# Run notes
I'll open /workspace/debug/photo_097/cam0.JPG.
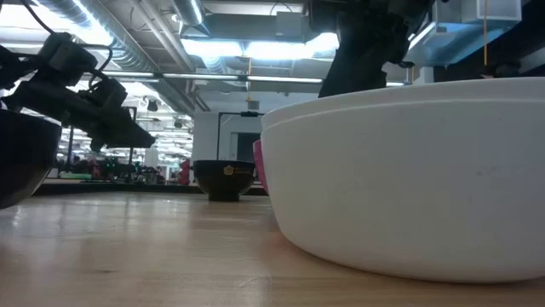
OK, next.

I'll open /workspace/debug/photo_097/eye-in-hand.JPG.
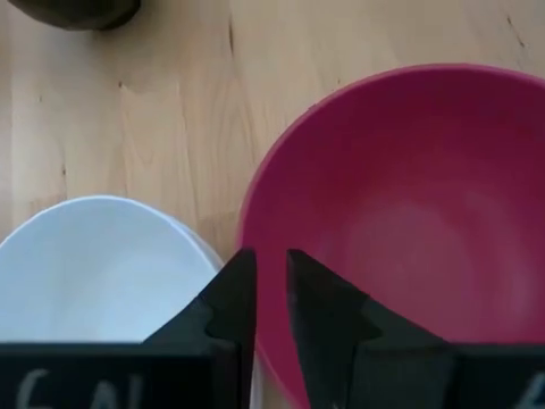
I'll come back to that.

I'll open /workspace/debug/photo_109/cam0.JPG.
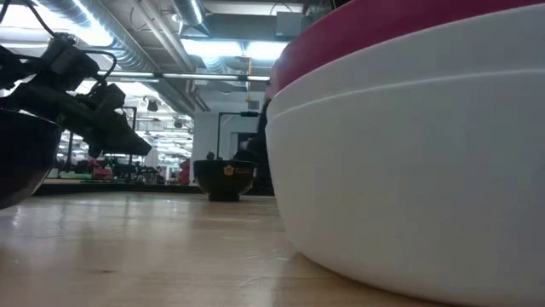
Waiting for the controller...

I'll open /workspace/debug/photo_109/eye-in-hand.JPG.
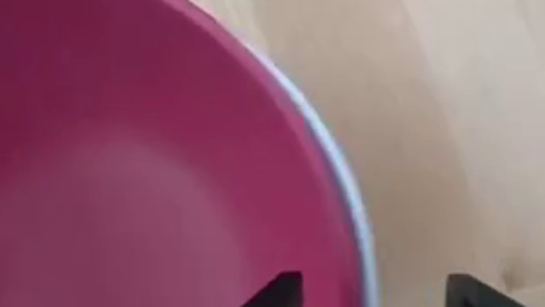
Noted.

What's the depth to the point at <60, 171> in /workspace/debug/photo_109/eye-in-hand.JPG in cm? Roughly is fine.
Around 18 cm

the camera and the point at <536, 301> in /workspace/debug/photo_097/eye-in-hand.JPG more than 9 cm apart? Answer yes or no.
Yes

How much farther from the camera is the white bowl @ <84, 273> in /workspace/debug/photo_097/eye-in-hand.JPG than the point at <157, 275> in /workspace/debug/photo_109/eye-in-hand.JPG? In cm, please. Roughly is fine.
3 cm

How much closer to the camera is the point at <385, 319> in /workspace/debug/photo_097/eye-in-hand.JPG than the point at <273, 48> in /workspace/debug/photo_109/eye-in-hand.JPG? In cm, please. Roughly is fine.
14 cm

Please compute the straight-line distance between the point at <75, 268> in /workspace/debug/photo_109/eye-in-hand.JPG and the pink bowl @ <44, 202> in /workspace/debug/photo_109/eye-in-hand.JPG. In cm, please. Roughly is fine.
Around 2 cm

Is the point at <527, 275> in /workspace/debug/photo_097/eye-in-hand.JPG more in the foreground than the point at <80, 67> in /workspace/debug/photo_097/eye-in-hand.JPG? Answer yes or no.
Yes

